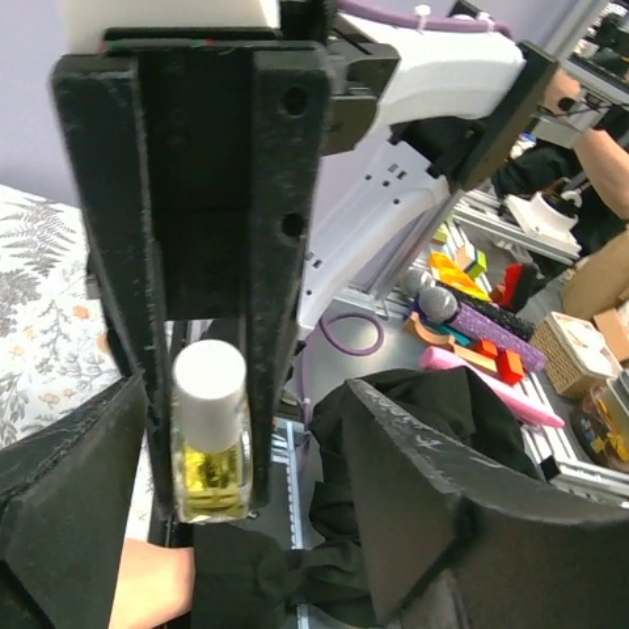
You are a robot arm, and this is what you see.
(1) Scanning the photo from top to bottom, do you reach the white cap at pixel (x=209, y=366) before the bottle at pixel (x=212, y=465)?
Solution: yes
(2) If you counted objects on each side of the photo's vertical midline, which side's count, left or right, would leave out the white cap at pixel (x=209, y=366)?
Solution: right
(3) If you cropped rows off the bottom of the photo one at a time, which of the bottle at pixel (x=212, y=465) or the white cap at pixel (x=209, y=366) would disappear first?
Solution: the bottle
